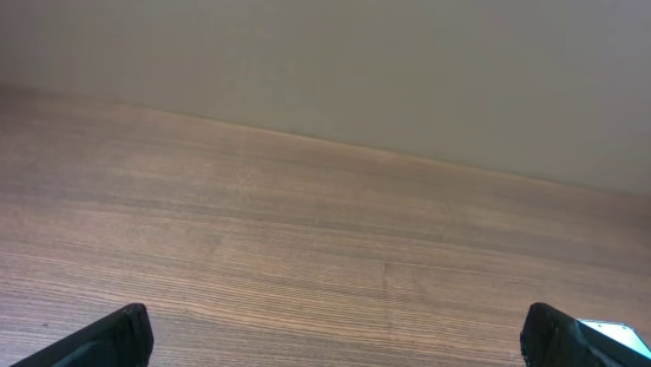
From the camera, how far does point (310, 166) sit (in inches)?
21.12

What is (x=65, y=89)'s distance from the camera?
60.8 cm

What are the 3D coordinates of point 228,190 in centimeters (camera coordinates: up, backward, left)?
(-0.8, -45.1, 11.3)

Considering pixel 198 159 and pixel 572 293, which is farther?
pixel 198 159

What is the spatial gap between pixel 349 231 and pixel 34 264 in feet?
0.926

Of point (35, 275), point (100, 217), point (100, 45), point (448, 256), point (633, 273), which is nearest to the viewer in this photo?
point (35, 275)

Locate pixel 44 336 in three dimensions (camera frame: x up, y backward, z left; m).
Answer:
(-0.103, -0.262, 0.189)

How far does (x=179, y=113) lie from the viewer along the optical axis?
2.009 feet

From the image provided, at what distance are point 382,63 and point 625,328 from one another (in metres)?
0.437

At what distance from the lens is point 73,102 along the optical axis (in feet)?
1.912

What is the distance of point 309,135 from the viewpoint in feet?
2.064

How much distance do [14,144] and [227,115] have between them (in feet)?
0.884

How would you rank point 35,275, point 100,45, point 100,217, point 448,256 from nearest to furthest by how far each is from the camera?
point 35,275, point 100,217, point 448,256, point 100,45

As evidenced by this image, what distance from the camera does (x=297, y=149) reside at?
57.7cm

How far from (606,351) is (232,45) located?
58.0cm

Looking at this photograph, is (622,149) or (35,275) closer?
(35,275)

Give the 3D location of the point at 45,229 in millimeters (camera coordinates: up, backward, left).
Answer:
(-41, -348, 249)

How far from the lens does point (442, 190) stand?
21.42 inches

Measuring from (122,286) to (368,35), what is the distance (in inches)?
17.39

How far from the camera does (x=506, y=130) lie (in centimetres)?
61.0

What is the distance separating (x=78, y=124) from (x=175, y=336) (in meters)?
0.386

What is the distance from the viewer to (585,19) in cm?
52.2
